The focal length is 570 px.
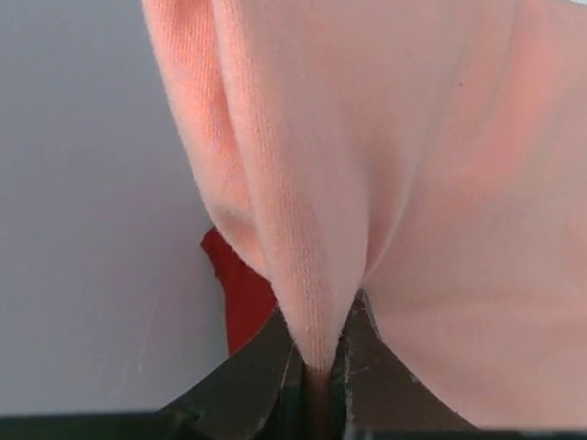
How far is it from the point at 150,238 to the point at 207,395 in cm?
35.0

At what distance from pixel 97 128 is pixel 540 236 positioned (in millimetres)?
278

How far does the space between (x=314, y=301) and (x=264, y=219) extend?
0.017m

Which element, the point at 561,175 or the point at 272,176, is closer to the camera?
the point at 272,176

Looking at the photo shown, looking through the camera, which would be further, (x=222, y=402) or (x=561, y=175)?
(x=561, y=175)

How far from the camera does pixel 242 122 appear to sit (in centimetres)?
9.7

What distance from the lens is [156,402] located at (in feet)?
1.465

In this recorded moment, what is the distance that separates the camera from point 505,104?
180 millimetres

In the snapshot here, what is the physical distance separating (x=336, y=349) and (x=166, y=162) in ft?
1.126

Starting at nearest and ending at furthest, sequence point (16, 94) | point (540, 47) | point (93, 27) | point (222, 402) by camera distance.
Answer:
point (222, 402) < point (540, 47) < point (16, 94) < point (93, 27)

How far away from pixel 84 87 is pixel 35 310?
0.443 ft

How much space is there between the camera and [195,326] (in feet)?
1.548

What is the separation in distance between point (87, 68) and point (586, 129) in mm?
287

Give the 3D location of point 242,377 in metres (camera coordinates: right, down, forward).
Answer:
(-0.007, 0.024, 0.088)

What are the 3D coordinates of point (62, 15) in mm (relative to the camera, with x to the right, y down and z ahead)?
(-131, -117, 339)

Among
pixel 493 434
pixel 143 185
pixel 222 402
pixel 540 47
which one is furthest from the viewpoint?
pixel 143 185

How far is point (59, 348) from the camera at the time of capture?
1.215 ft

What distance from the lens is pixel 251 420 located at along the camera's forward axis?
69 millimetres

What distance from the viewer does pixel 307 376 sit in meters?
0.090

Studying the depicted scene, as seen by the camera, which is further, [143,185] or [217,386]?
[143,185]

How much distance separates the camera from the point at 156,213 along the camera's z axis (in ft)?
1.378

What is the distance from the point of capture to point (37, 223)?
34.6cm

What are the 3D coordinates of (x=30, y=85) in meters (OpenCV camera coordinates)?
(-0.144, -0.074, 0.330)
